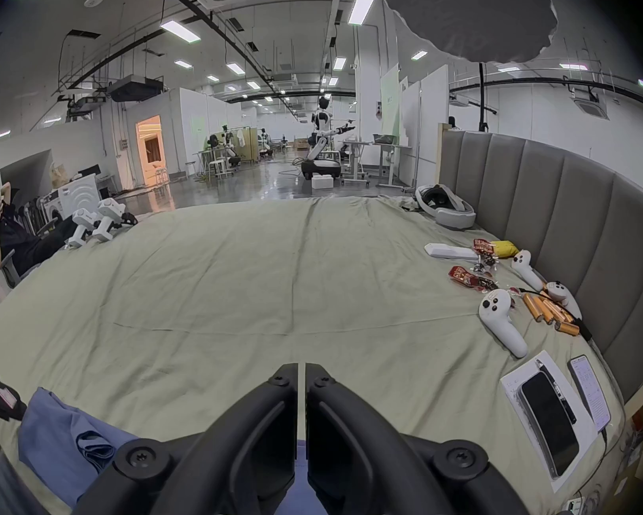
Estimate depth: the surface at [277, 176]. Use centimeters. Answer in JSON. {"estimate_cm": 446.7}
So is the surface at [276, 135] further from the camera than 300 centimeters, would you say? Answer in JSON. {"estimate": true}
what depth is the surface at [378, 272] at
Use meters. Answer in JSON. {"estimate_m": 0.459}
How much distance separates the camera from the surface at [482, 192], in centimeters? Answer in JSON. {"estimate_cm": 66.4}
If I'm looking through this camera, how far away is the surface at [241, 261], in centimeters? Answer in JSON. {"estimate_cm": 49.1}
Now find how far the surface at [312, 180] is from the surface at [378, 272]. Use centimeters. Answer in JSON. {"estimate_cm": 316.8}
